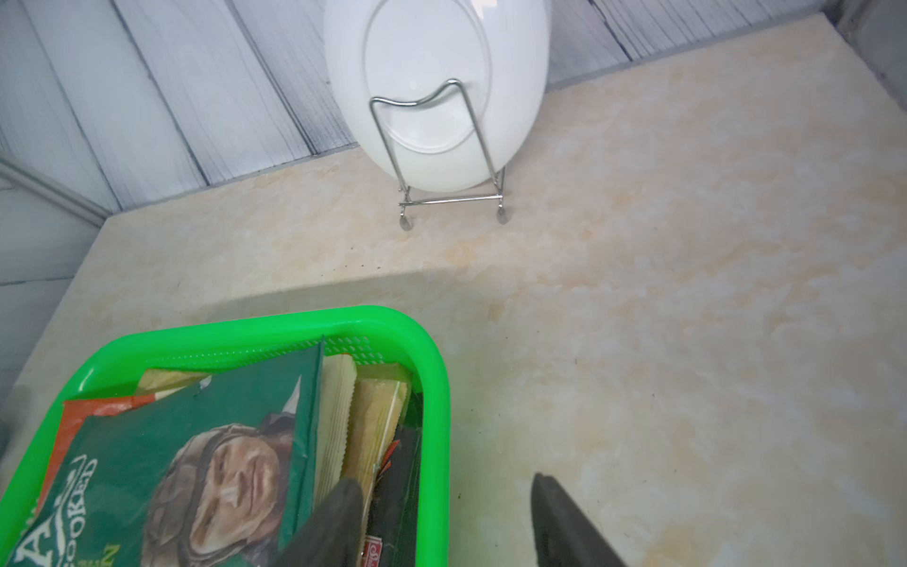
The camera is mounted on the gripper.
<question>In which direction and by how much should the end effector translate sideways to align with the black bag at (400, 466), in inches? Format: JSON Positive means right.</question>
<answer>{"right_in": -1.2}</answer>
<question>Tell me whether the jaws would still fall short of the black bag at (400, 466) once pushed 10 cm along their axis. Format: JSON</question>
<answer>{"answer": false}</answer>
